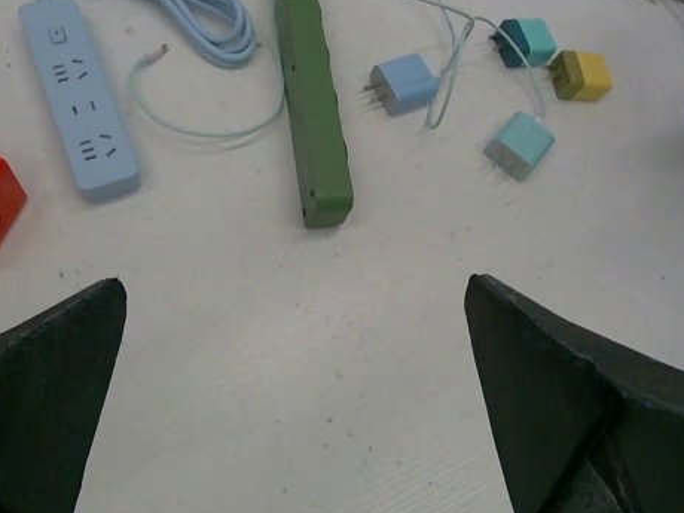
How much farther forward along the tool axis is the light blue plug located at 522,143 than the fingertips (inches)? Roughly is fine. 10 inches
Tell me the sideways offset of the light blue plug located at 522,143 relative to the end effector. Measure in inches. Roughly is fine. right: 7 inches
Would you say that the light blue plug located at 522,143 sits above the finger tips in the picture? yes
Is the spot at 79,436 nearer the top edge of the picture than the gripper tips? no
